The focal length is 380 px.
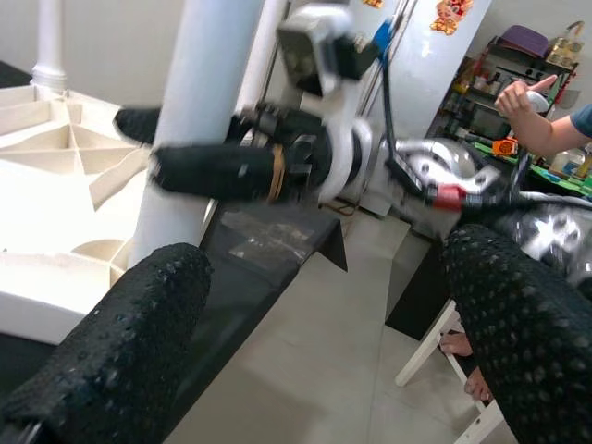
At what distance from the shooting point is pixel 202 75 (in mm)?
195

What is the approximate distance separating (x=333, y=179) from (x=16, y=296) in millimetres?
227

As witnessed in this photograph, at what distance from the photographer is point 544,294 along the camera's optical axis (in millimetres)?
68

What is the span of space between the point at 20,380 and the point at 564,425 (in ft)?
0.962

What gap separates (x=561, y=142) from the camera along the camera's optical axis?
915 millimetres

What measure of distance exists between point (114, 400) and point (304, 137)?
184 millimetres

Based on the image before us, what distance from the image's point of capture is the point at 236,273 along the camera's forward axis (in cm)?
43.8

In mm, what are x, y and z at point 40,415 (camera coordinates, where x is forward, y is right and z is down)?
(48, -33, 25)

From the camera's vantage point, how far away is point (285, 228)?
589 millimetres

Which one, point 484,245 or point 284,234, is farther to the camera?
point 284,234

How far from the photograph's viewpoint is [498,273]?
0.079 m

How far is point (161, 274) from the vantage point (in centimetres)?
7.6

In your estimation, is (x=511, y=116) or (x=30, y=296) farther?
(x=511, y=116)

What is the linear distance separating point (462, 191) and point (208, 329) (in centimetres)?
24.4

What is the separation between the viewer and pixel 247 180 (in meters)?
0.195

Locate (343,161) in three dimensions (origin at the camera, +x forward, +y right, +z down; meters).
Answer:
(0.236, 0.027, -0.038)

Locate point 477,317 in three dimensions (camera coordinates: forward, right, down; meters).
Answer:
(0.080, 0.038, 0.021)

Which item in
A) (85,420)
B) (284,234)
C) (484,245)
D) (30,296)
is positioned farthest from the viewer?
(284,234)

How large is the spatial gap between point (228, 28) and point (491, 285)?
0.175m

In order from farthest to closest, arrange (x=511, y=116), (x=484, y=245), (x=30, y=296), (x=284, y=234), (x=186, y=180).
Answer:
(x=511, y=116) → (x=284, y=234) → (x=30, y=296) → (x=186, y=180) → (x=484, y=245)

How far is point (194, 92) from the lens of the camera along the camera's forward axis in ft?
0.644

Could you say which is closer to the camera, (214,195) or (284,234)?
(214,195)

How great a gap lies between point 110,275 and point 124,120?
0.114 m
